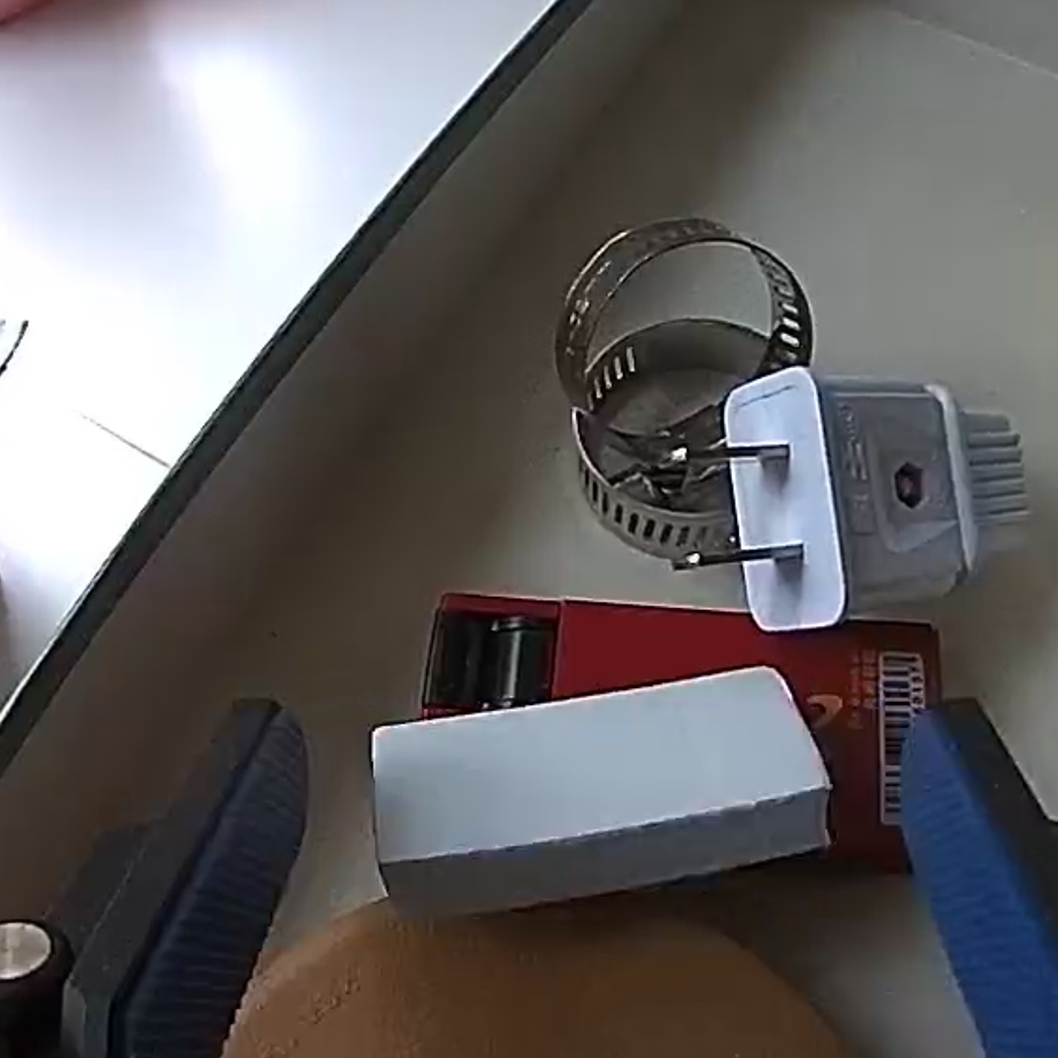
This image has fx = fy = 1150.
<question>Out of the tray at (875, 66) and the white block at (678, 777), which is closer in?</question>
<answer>white block</answer>
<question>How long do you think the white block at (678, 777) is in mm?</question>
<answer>50</answer>
